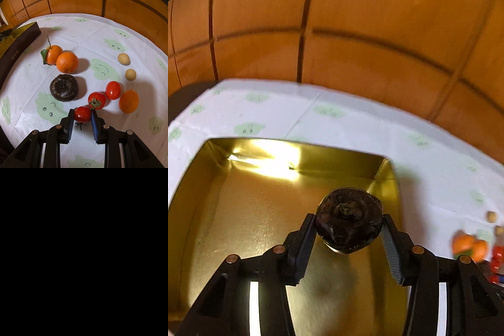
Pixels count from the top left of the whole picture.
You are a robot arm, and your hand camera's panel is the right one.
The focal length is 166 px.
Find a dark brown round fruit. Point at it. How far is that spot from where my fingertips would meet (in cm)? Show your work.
Where the fingertips would meet: at (347, 217), depth ≈ 13.1 cm
Dark brown round fruit: at (348, 220), depth ≈ 10.2 cm
Forward = object depth - fingertip depth = 10.2 - 13.1 = -2.9 cm
Right of the fingertips ≈ 0.1 cm
Down from the fingertips ≈ -0.5 cm
Straight-line distance = sqrt(forward^2 + right^2 + down^2) = sqrt((-2.9)^2 + 0.1^2 + (-0.5)^2) = 2.9 cm
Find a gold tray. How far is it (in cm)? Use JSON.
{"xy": [223, 210], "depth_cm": 17.1}
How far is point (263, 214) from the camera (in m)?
0.183
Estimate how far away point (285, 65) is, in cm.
35.7
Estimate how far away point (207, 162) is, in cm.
18.1
